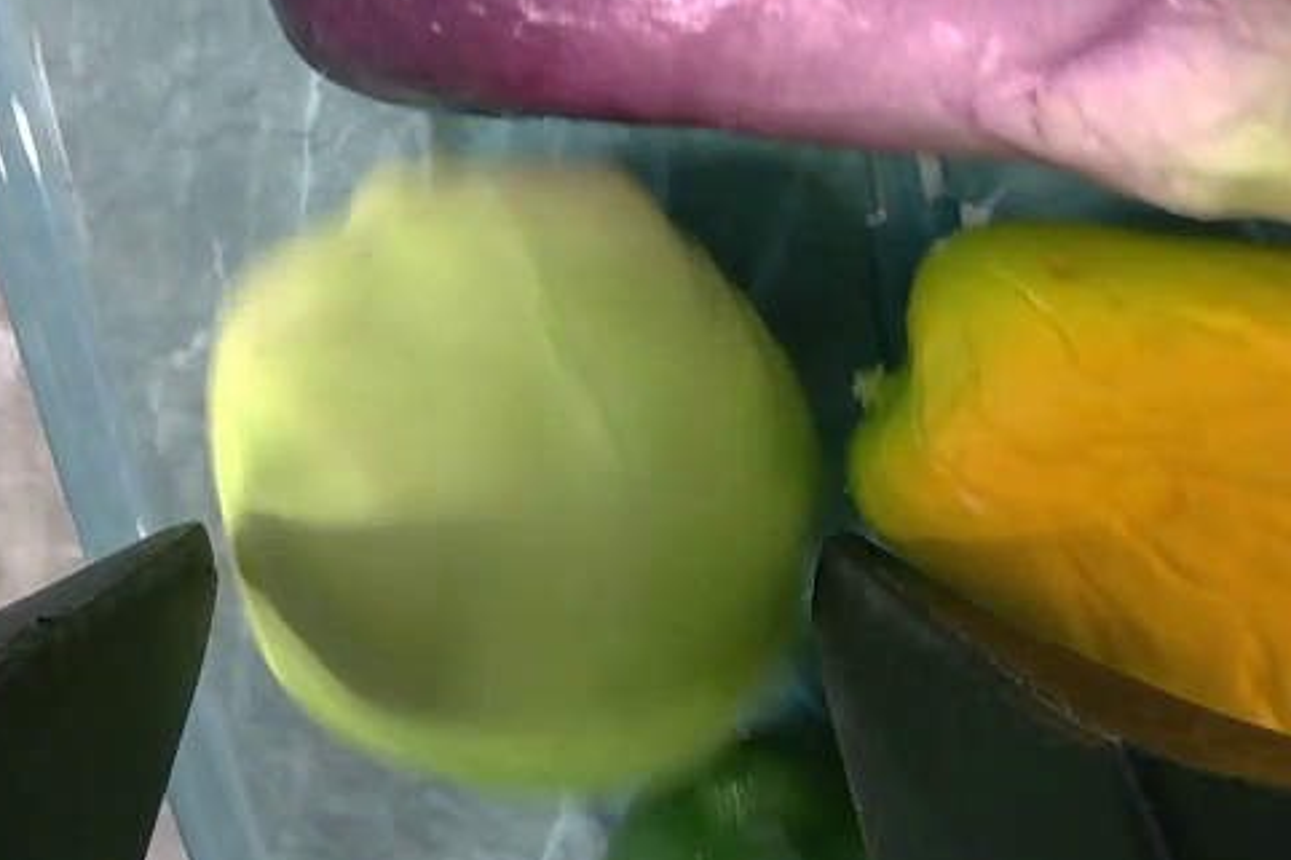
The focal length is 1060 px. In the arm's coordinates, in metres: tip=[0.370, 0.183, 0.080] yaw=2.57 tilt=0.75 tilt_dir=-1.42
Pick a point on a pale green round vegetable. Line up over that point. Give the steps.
Pale green round vegetable: at (518, 456)
Spot straight below the gripper: (504, 553)
Gap right in the image ≈ 0.011 m
Gap up in the image ≈ 0.021 m
Image right, in the arm's axes = (cos(yaw), sin(yaw)) = (cos(2.57), sin(2.57)) = (-0.841, 0.541)
Image up, in the arm's axes = (-sin(yaw), cos(yaw)) = (-0.541, -0.841)
Move = gap right * image right + gap up * image up = 0.011 * (-0.841, 0.541) + 0.021 * (-0.541, -0.841) = (-0.021, -0.012) m
Goal = tip + move = (0.370, 0.183) + (-0.021, -0.012) = (0.349, 0.171) m
Length of the move = sqrt((-0.021)^2 + (-0.012)^2) = 0.024 m
Lined up before moving (within 0.02 m)? 0.024 >= 0.02, so no
